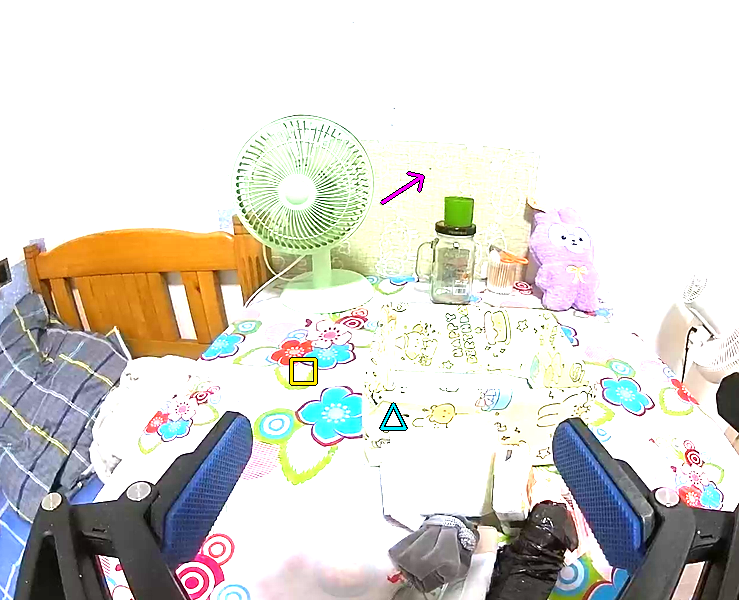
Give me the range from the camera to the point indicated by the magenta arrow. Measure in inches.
27.0
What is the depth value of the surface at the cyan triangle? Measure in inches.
10.7
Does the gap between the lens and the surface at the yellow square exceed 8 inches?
Yes
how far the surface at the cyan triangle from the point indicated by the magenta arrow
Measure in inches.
21.3
